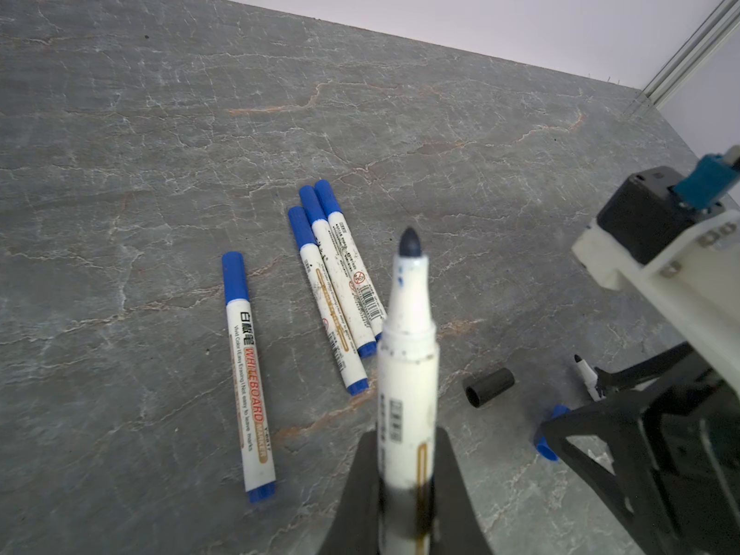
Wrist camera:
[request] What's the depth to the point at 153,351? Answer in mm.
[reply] ~193 millimetres
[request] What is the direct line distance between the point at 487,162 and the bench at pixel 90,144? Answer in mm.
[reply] ~352 millimetres
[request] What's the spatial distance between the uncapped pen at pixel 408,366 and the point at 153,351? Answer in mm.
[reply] ~189 millimetres
